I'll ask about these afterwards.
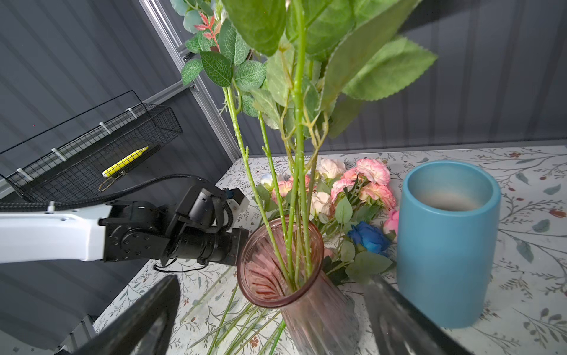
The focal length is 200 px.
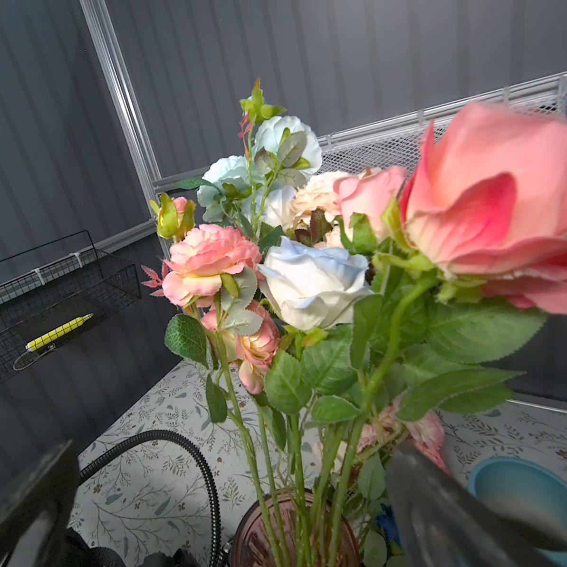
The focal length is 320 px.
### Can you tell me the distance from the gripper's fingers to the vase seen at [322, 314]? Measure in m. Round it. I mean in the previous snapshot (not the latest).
Approximately 0.18 m

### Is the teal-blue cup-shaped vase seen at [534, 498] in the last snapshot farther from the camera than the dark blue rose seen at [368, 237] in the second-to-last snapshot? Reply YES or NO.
NO

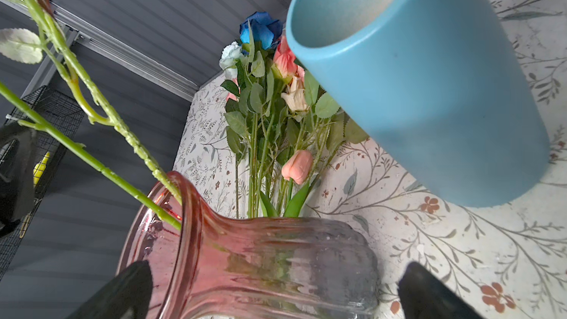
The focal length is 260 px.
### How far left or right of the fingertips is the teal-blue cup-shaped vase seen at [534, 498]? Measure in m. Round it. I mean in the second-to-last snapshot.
0.24 m to the right

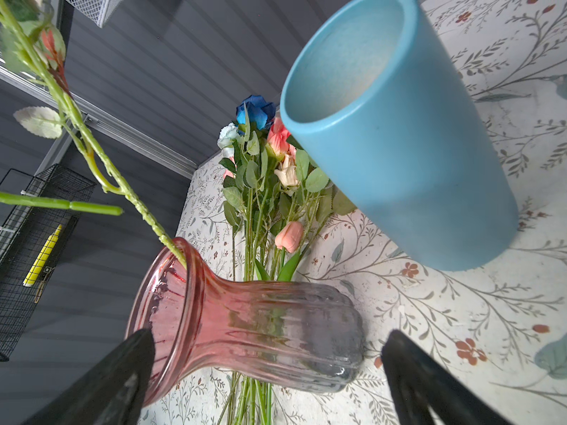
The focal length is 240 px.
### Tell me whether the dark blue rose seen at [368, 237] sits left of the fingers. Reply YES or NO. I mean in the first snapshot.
NO

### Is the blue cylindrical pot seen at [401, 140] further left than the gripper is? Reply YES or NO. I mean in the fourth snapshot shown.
NO

